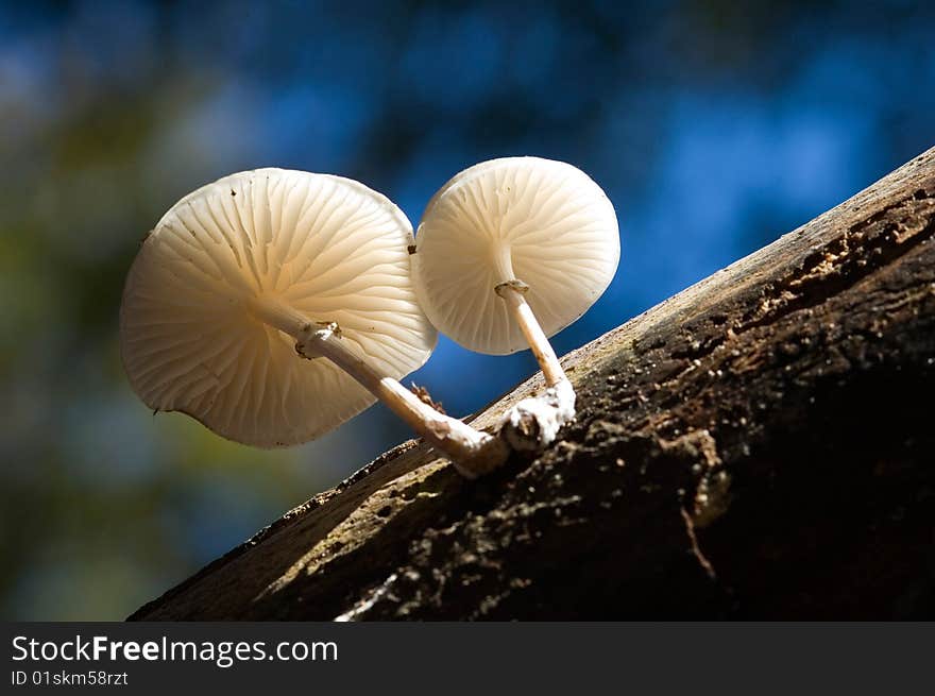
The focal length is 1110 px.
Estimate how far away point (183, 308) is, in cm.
17.5
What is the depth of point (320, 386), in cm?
18.6
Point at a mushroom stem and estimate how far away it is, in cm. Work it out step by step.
Location: (387, 390)
Endpoints: (257, 299), (495, 467)
Size in pixels = sqrt((495 - 257)**2 + (467 - 299)**2) = 291 px
Physical size ~ 4.1 cm
Distance = focal length * physical size / size in pixels = 1110 * 4.1 / 291 = 15.6 cm
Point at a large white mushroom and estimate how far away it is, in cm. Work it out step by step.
Location: (283, 306)
Endpoints: (136, 258), (503, 446)
Size in pixels = sqrt((503 - 136)**2 + (446 - 258)**2) = 412 px
Physical size ~ 6.6 cm
Distance = focal length * physical size / size in pixels = 1110 * 6.6 / 412 = 17.8 cm
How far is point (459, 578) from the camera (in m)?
0.130
